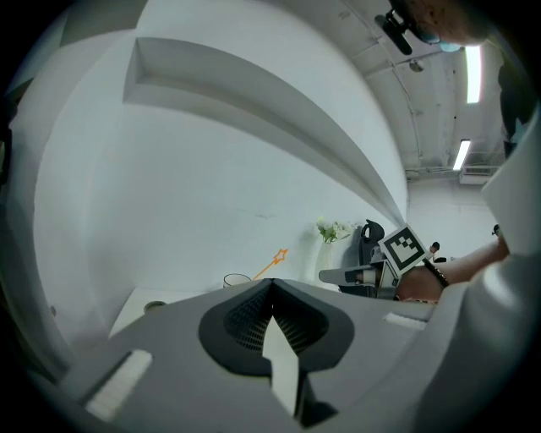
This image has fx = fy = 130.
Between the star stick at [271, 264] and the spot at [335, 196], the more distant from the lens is the spot at [335, 196].
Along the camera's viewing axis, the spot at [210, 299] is 69 millimeters out.
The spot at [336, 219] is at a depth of 717 millimeters.
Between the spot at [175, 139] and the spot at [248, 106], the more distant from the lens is the spot at [248, 106].
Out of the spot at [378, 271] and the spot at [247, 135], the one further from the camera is the spot at [247, 135].
